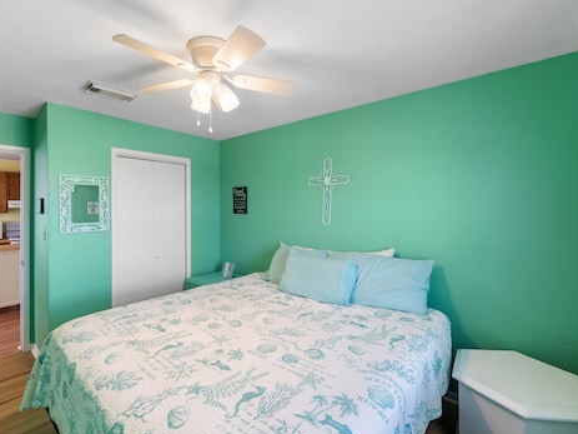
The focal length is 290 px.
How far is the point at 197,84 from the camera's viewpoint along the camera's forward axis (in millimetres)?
1537

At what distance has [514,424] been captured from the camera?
152 cm

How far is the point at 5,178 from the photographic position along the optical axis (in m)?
4.60

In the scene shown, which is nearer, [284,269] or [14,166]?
[284,269]

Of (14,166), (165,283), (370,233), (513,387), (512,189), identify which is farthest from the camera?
(14,166)

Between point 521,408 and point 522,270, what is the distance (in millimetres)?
897

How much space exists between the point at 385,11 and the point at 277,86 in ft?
2.04

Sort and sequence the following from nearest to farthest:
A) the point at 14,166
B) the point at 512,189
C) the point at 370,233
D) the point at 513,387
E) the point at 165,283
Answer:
1. the point at 513,387
2. the point at 512,189
3. the point at 370,233
4. the point at 165,283
5. the point at 14,166

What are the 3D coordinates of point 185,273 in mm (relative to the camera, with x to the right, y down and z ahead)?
(-1328, 706, 3646)

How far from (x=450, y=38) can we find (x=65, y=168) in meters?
3.08

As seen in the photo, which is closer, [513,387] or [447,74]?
[513,387]

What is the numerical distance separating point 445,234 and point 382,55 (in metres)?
1.37

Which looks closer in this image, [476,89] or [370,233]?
[476,89]

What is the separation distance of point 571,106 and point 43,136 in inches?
157

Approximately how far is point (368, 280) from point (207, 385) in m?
1.44

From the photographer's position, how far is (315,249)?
9.56 feet

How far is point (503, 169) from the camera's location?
2.07 metres

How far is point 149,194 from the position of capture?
3259 millimetres

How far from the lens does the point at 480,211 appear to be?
2163 millimetres

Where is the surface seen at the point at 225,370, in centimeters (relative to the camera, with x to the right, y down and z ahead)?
(-30, 69, 133)

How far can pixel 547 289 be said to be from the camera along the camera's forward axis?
197 cm

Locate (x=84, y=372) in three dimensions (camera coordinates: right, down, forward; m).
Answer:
(-0.94, 0.70, 1.30)

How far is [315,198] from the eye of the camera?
302 cm
